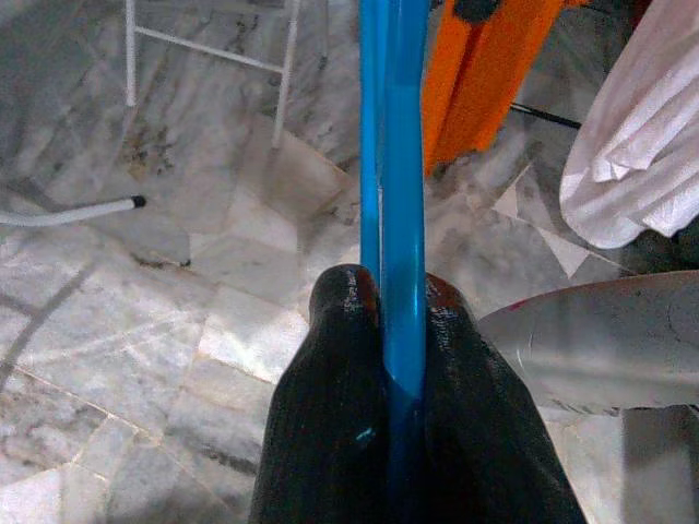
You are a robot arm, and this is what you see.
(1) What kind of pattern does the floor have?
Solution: Marbled grey and white patches
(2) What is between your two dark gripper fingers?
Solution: A shiny blue bar is between the two dark fingers.
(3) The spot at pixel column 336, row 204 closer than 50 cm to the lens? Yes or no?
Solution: no
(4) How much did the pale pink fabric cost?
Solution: I can't tell what the fabric cost from a photo.
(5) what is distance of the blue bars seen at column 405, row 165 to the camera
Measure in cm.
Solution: 7.3 cm
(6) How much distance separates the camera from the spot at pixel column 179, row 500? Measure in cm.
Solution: 71.7 cm
